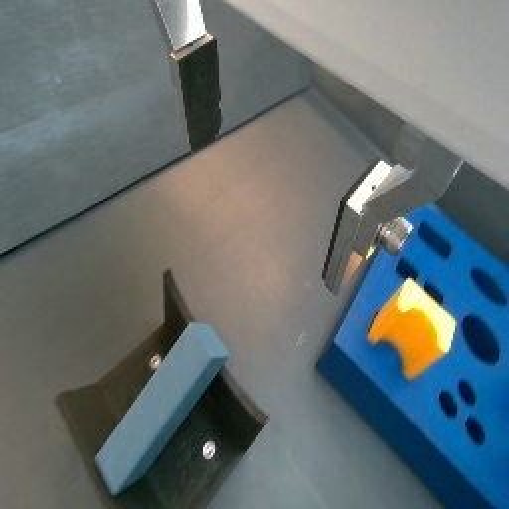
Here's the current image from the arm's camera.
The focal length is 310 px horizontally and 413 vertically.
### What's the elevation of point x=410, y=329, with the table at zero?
7.9 centimetres.

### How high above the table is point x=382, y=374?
5.0 centimetres.

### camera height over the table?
29.7 centimetres.

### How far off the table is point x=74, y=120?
5.4 centimetres.

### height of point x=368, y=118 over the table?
2.4 centimetres.

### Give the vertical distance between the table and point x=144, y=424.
6.4 centimetres.

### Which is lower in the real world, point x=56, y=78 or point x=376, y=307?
Point x=376, y=307.

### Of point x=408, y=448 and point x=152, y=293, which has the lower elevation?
Point x=152, y=293.

